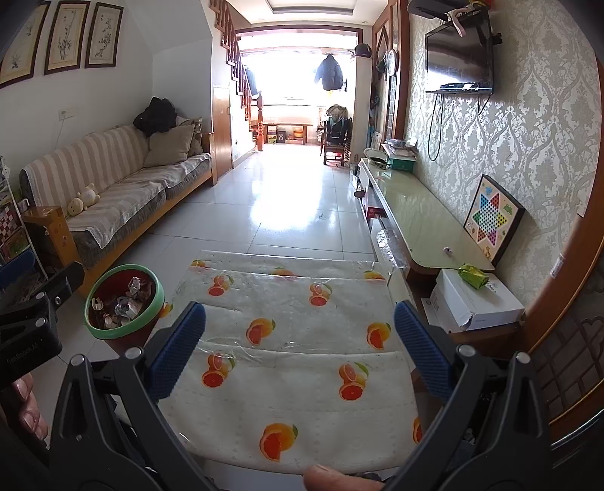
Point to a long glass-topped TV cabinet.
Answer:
(423, 219)

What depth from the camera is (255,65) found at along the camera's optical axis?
3347 millimetres

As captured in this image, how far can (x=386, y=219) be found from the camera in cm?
126.4

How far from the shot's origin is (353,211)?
1.957 metres

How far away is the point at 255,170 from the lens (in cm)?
287.6

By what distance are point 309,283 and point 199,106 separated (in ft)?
7.698

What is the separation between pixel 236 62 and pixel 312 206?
2.327m

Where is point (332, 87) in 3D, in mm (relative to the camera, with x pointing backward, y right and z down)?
(-3429, 565, -2613)

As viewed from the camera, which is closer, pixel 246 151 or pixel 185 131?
pixel 185 131

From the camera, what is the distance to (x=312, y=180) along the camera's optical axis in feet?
8.590

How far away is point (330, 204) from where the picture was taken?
204.4 centimetres

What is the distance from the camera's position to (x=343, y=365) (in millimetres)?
373

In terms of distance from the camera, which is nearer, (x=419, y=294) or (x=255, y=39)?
(x=419, y=294)

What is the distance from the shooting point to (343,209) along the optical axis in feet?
6.452

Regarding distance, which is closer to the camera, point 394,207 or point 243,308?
point 243,308

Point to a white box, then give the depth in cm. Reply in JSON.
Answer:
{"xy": [476, 302], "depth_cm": 52.2}

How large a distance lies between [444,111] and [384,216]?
0.808 m

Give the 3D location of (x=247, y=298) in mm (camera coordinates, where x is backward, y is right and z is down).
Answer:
(-514, -121, 142)

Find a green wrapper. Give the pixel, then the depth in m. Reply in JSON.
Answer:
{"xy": [472, 274], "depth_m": 0.600}

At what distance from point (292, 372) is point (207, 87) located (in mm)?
2552
